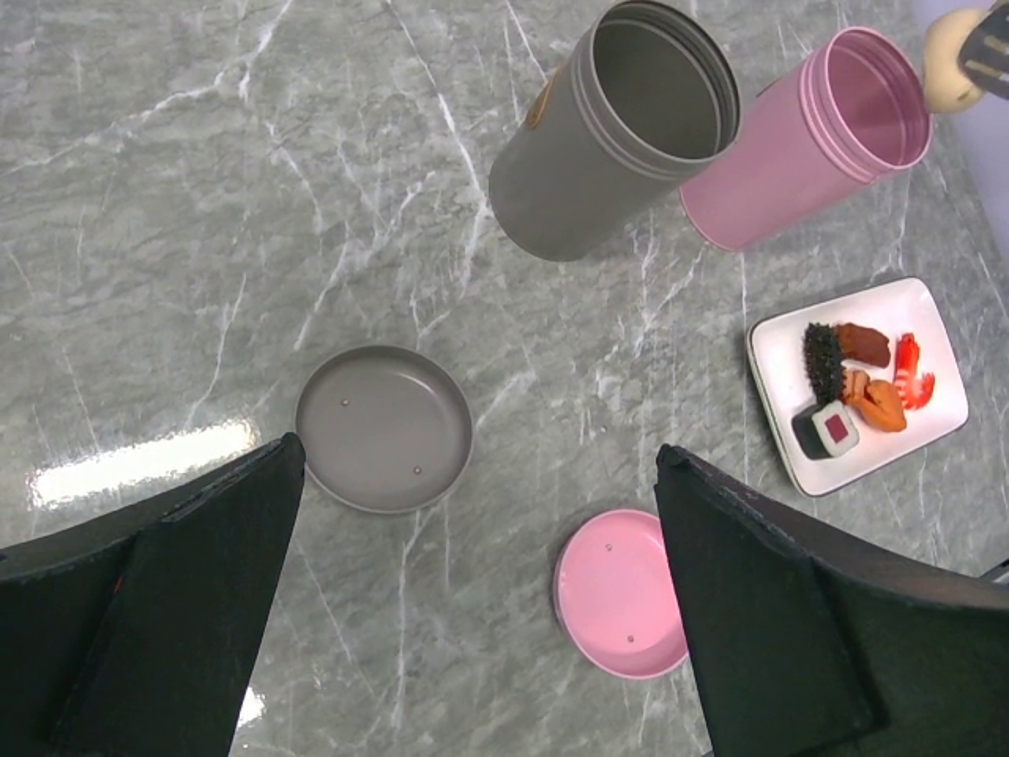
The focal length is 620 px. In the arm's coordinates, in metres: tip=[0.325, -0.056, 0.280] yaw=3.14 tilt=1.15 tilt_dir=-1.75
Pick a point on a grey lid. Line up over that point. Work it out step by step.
Grey lid: at (382, 431)
Spot straight below the gripper: (340, 499)
Error right in the image ~ 0.023 m
Error up in the image ~ 0.045 m
Image right, in the arm's axes = (cos(yaw), sin(yaw)) = (cos(3.14), sin(3.14)) = (-1.000, 0.002)
Image up, in the arm's axes = (-sin(yaw), cos(yaw)) = (-0.002, -1.000)
Move = error right * image right + error up * image up = 0.023 * (-1.000, 0.002) + 0.045 * (-0.002, -1.000) = (-0.023, -0.045) m
Target = tip + move = (0.325, -0.056) + (-0.023, -0.045) = (0.302, -0.101) m
Distance to move = sqrt((-0.023)**2 + (-0.045)**2) = 0.051 m
Lined up before the move (within 0.02 m)? 0.051 >= 0.02, so no
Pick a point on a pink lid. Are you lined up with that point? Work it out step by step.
Pink lid: at (623, 592)
Spot straight below the gripper: (340, 499)
Error right in the image ~ 0.203 m
Error up in the image ~ -0.060 m
Image right, in the arm's axes = (cos(yaw), sin(yaw)) = (cos(3.14), sin(3.14)) = (-1.000, 0.002)
Image up, in the arm's axes = (-sin(yaw), cos(yaw)) = (-0.002, -1.000)
Move = error right * image right + error up * image up = 0.203 * (-1.000, 0.002) + (-0.060) * (-0.002, -1.000) = (-0.203, 0.060) m
Target = tip + move = (0.325, -0.056) + (-0.203, 0.060) = (0.122, 0.004) m
Distance to move = sqrt((-0.203)**2 + 0.060**2) = 0.212 m
Lined up (within 0.02 m)? 0.212 >= 0.02, so no
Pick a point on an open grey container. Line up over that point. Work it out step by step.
Open grey container: at (615, 133)
Spot straight below the gripper: (340, 499)
Error right in the image ~ 0.115 m
Error up in the image ~ 0.194 m
Image right, in the arm's axes = (cos(yaw), sin(yaw)) = (cos(3.14), sin(3.14)) = (-1.000, 0.002)
Image up, in the arm's axes = (-sin(yaw), cos(yaw)) = (-0.002, -1.000)
Move = error right * image right + error up * image up = 0.115 * (-1.000, 0.002) + 0.194 * (-0.002, -1.000) = (-0.115, -0.194) m
Target = tip + move = (0.325, -0.056) + (-0.115, -0.194) = (0.210, -0.250) m
Distance to move = sqrt((-0.115)**2 + (-0.194)**2) = 0.226 m
Lined up before the move (within 0.02 m)? 0.226 >= 0.02, so no
